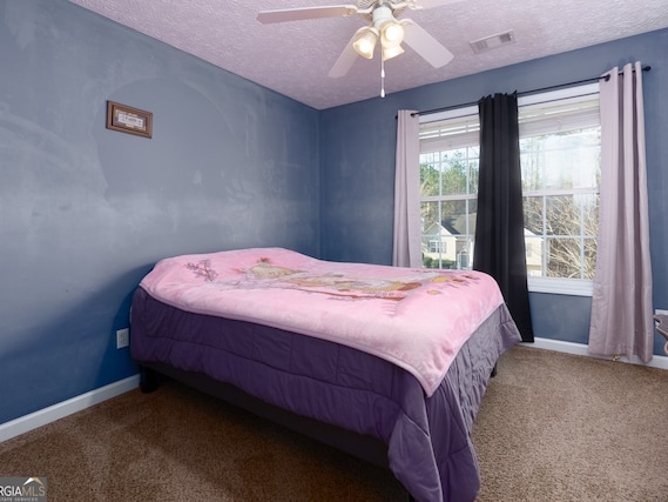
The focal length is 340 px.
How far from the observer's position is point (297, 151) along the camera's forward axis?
3.84 m

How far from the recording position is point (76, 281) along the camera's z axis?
221 cm

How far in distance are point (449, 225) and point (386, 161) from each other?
96 centimetres

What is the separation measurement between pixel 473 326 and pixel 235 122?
2.68 m

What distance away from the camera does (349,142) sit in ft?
12.9

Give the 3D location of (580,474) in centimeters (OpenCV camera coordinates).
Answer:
(109, 99, 147)

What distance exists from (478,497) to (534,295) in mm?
2115

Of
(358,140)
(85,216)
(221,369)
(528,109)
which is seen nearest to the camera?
(221,369)

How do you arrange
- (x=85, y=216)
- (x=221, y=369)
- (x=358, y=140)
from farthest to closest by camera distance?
(x=358, y=140)
(x=85, y=216)
(x=221, y=369)

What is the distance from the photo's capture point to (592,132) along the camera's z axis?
280 cm

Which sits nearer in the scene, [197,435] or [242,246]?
[197,435]

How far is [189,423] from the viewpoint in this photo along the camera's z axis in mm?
2001

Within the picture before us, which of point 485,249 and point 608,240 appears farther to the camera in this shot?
point 485,249

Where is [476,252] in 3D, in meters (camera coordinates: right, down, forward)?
(1.32, 0.01, 3.10)

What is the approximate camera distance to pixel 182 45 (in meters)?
2.68

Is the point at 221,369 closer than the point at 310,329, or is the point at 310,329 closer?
the point at 310,329

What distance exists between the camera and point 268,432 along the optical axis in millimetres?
1896

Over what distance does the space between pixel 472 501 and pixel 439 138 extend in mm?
3062

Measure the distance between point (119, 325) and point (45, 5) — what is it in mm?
1995

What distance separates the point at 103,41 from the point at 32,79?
1.76 ft

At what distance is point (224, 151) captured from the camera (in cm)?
307

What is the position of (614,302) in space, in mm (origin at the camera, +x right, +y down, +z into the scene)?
(2191, 403, 2567)

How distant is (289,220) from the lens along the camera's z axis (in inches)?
147
